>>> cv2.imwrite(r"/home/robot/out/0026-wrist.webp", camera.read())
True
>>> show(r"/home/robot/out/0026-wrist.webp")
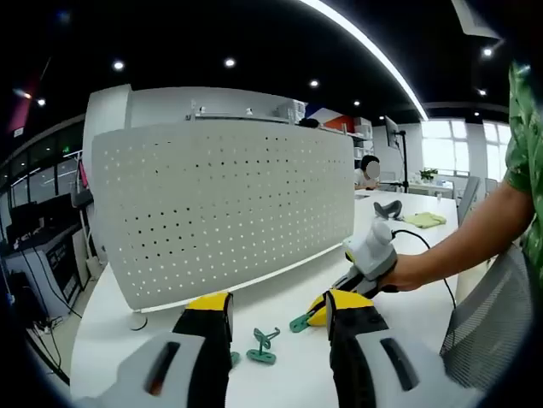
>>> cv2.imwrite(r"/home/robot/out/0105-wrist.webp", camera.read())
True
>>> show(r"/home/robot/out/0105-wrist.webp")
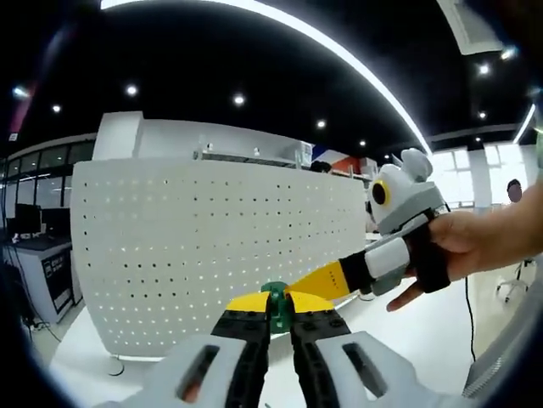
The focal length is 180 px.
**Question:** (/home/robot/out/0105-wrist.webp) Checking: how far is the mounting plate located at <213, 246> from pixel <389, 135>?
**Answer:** That's roughly 491.4 cm.

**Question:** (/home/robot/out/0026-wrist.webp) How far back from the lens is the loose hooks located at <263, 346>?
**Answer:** Roughly 21.9 cm from the viewpoint.

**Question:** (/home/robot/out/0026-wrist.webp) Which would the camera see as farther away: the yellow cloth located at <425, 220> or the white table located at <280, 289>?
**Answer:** Farther: the yellow cloth

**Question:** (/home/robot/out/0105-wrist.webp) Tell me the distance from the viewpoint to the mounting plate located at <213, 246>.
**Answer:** Somewhere near 27.7 cm.

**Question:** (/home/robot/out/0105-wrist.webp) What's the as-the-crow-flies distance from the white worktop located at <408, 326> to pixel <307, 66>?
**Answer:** Approximately 272.3 cm.

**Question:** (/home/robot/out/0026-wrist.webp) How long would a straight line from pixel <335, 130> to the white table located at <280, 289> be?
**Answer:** It's about 368.9 cm.

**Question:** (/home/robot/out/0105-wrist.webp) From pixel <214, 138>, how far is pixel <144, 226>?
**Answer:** roughly 284.0 cm

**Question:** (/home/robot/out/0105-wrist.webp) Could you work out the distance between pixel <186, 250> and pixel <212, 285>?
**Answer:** The distance is about 7.4 cm.

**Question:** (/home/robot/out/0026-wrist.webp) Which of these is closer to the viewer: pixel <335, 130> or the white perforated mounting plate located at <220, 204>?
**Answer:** The white perforated mounting plate located at <220, 204> is closer to the camera.

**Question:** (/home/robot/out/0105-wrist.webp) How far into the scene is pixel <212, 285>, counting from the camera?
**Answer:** Close to 27.0 cm.

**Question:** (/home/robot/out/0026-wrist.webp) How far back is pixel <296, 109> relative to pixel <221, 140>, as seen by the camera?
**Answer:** That's about 239.2 cm.

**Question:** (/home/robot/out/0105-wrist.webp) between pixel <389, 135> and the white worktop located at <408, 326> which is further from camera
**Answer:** Pixel <389, 135> is further.

